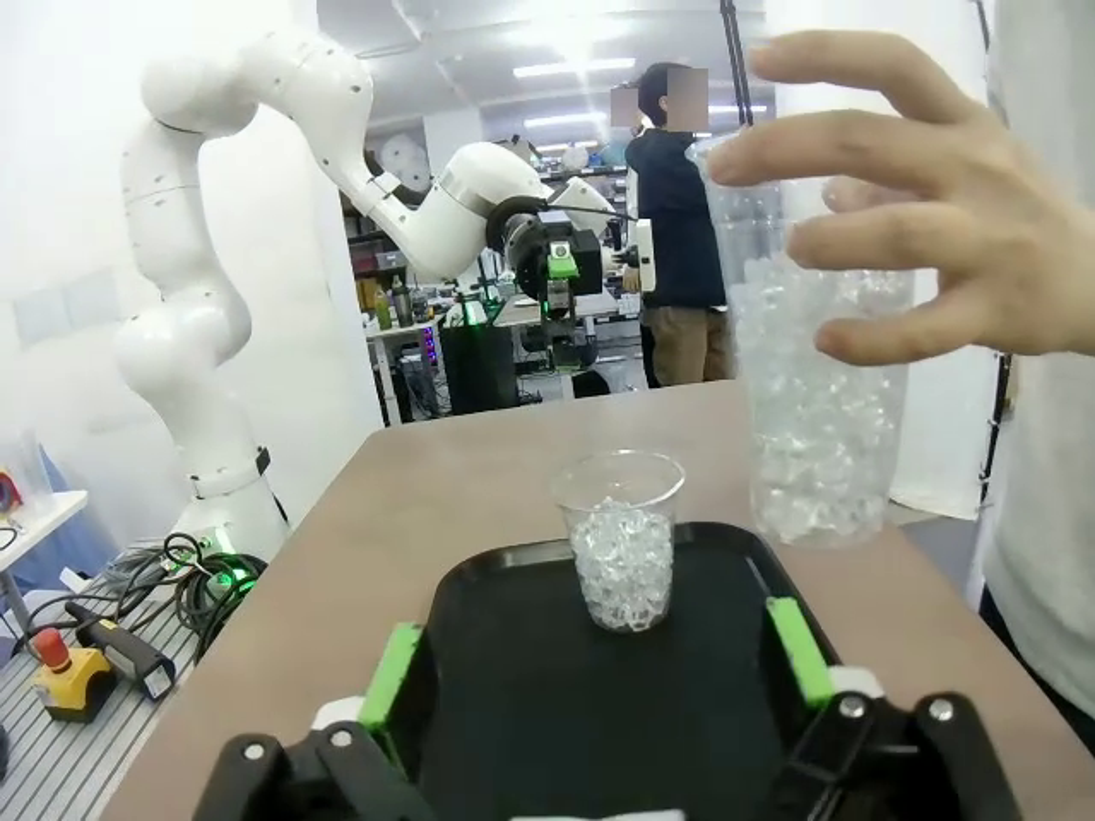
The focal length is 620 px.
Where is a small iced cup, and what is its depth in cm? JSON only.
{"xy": [620, 539], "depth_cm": 37.9}
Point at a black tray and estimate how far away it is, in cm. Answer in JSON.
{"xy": [515, 686], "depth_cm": 36.2}
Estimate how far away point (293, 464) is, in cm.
186.8
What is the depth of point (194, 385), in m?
0.68
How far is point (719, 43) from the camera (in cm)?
404.0
